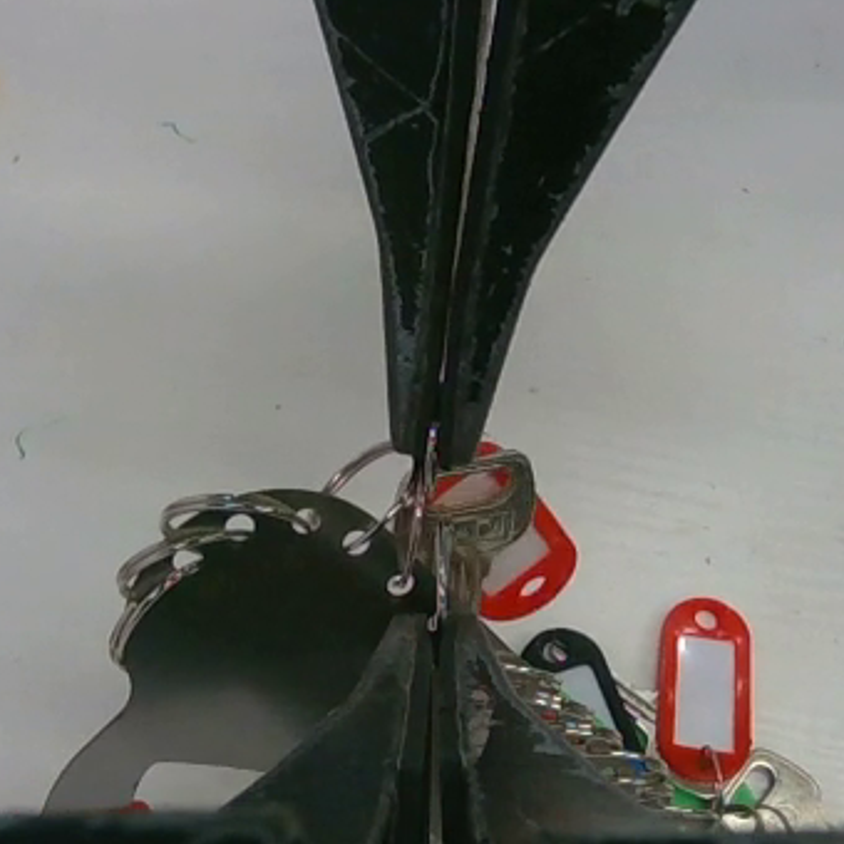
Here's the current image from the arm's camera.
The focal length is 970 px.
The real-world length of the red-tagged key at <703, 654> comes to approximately 0.05 m.
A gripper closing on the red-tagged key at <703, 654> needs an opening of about 0.02 m.
